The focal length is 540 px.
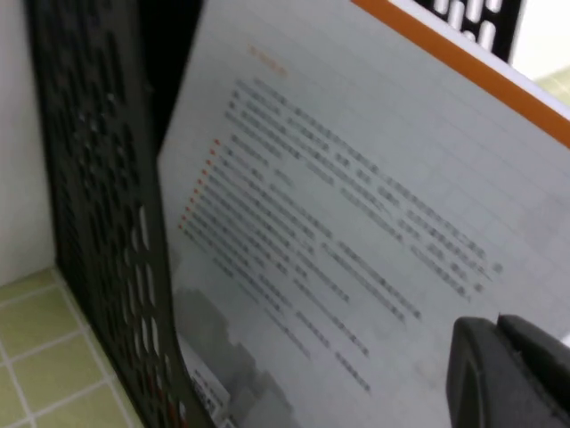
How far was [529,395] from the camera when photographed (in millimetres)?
82

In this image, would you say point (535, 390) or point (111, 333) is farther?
point (111, 333)

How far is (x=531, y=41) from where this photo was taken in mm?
704

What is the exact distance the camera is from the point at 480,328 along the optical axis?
0.106 m

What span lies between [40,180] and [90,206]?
0.071m

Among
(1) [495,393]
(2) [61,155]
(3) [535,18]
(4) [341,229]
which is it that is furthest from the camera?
(3) [535,18]

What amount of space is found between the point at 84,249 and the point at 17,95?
101mm

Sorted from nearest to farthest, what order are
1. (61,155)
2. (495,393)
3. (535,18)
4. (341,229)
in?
(495,393) < (341,229) < (61,155) < (535,18)

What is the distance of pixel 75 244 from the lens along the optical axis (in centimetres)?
36.4

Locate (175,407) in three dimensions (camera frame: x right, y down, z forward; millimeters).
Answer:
(-60, 102, 296)

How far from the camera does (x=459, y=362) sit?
0.359 ft

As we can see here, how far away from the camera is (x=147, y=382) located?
12.94 inches

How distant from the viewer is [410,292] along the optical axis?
0.770 feet

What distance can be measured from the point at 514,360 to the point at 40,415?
0.340 metres

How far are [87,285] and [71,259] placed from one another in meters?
0.027

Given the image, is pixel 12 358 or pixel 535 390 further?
pixel 12 358

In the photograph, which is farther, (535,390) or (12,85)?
(12,85)

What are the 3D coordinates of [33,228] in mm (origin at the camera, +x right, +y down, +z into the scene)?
(-175, 6, 378)

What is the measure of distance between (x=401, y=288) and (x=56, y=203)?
9.84 inches

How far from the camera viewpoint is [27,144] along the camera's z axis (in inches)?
12.94

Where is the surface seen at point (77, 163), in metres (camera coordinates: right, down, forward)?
(-0.115, -0.031, 0.299)

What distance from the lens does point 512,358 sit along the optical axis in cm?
9.3

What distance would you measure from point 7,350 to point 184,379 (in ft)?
0.563
